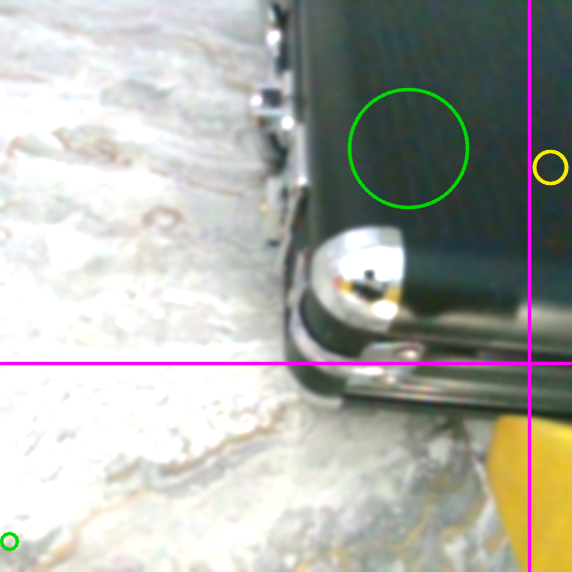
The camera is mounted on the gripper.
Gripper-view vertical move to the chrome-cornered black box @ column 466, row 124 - up
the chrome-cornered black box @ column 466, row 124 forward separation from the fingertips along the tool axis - 6.1 centimeters
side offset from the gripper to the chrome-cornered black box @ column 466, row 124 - 5.9 centimeters to the right
